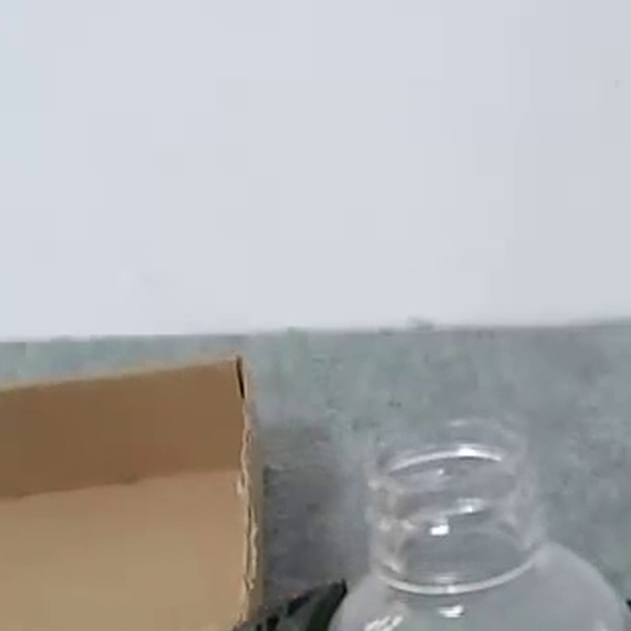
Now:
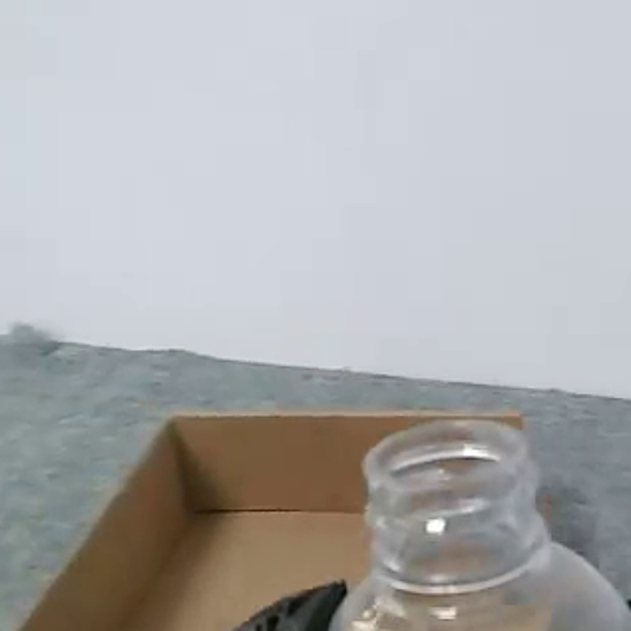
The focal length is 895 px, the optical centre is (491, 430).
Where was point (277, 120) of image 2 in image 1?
out of view
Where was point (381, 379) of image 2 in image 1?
[104, 342]
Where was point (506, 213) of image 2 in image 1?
[207, 148]
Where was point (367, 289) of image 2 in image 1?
[68, 246]
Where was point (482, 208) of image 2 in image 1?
[179, 143]
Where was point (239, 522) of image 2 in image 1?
out of view
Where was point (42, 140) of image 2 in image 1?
out of view
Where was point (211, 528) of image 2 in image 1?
out of view
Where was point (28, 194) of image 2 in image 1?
out of view
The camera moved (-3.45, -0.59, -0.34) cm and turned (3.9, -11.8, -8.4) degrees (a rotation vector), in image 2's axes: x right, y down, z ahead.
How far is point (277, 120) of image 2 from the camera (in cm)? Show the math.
Same point in image 1: out of view, so can't triangulate
Depth by eye ≈ 47.2 cm
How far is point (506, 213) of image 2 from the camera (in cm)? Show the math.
Same point in image 1: (207, 148)
Lens distortion: small
Corrected for the turn = (207, 148) rotated by (-3.9, 11.8, 8.4) degrees = (440, 200)
Shift in x = 440 - 506 = -66 px
Pixels from centre = 440 - 491 = -51 px
Depth = (focal length · move right - pixels from centre · move ahead) / shift = (895 · (-3.45) - (-51) · (-0.34)) / (-66) = (-3087.75 - 17.34) / (-66) = -3105.09 / (-66) = 47.0 cm
